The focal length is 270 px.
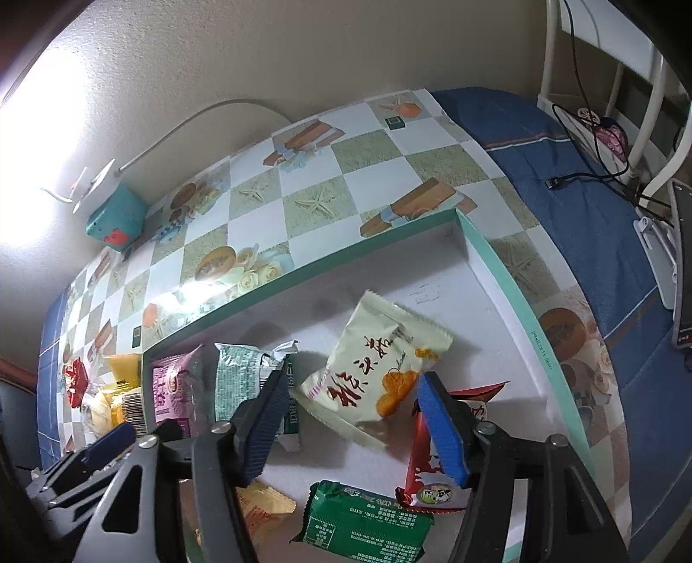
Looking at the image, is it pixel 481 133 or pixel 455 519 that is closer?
pixel 455 519

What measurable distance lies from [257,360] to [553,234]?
259 millimetres

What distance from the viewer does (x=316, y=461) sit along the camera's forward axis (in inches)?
6.09

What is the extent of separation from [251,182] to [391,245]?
205 millimetres

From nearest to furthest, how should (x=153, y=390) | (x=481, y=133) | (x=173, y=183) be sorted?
(x=153, y=390), (x=481, y=133), (x=173, y=183)

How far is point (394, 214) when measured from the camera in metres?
0.215

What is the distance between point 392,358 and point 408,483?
7.4 centimetres

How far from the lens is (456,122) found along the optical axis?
0.255 m

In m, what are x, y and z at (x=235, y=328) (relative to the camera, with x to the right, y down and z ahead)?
(-0.092, 0.019, 0.199)

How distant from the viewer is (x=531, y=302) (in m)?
0.166

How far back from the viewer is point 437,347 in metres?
0.156

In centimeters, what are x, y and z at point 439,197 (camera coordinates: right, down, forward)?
(7.8, -9.5, 21.2)

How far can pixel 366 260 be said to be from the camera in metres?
0.189

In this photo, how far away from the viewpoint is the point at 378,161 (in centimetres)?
24.4

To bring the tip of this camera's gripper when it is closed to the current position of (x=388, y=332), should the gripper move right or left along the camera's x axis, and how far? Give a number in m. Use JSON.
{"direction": "right", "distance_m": 0.022}

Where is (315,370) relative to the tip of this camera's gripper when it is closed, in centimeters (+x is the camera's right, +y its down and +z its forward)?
(-2.6, 0.8, 5.0)

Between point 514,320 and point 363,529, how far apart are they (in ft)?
0.529

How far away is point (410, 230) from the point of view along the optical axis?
0.178 metres

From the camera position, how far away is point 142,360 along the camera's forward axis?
7.15 inches

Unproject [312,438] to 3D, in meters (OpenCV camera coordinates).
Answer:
(-0.025, 0.089, 0.161)

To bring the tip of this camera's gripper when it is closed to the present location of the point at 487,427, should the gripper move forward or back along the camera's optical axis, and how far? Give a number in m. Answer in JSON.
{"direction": "back", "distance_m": 0.057}

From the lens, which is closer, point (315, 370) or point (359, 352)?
point (359, 352)

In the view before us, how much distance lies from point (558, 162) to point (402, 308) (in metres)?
0.269

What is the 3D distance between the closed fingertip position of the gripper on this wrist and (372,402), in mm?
27

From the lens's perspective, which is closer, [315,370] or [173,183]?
[315,370]

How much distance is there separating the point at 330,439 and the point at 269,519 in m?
0.069

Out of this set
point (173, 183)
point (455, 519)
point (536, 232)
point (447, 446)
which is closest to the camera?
point (447, 446)
